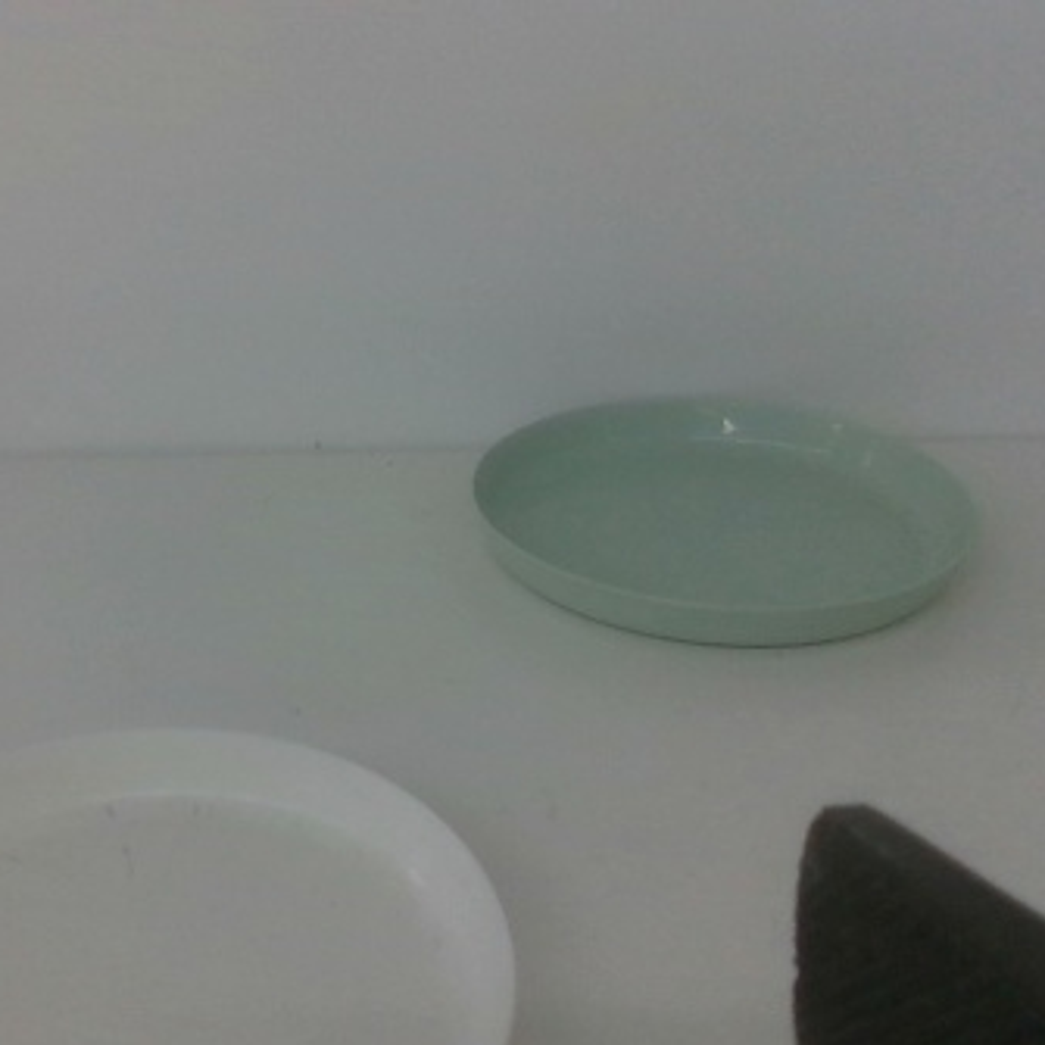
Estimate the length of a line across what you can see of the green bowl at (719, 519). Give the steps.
Actual size ≈ 17.8 cm
Edges: (488, 522), (974, 522)
Size in the image = 974 − 488 = 486 px
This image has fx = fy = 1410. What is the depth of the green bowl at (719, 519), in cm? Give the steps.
Depth = focal length × actual size / size in the image = 1410 × 17.8 / 486 = 51.6 cm
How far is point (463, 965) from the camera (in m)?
0.347
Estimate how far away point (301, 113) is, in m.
0.570
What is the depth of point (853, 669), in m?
0.465
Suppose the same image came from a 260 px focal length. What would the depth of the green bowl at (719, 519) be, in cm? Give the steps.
Depth = focal length × actual size / size in the image = 260 × 17.8 / 486 = 9.5 cm
